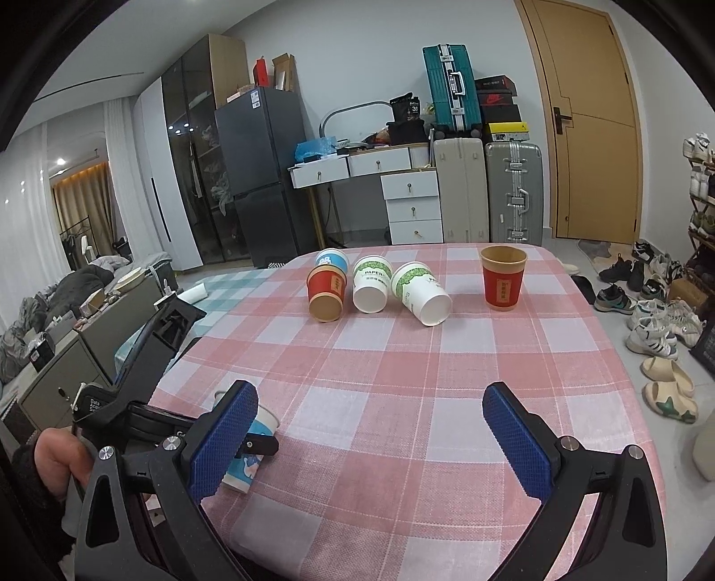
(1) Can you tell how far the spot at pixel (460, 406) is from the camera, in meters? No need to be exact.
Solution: around 0.26 meters
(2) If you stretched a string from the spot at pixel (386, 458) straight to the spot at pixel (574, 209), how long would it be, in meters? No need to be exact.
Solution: around 2.71 meters
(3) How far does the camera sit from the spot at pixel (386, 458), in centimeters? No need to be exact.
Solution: around 23 centimeters
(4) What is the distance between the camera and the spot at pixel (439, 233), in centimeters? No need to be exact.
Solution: around 184 centimeters
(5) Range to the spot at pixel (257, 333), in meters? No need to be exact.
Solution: around 0.48 meters
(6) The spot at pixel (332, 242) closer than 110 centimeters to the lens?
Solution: no
